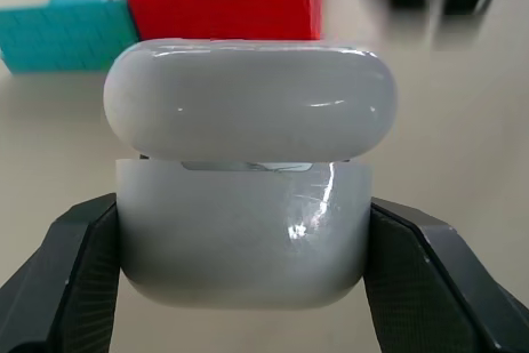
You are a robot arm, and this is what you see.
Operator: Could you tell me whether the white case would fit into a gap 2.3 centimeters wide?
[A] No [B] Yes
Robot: A
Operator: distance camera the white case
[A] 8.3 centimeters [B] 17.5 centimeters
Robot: A
